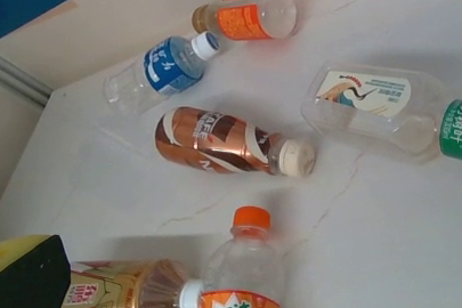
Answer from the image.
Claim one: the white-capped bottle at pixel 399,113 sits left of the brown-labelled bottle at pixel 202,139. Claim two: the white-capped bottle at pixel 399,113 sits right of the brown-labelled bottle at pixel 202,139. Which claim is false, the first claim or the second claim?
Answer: the first claim
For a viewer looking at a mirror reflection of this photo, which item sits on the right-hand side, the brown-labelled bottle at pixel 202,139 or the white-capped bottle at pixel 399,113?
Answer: the brown-labelled bottle
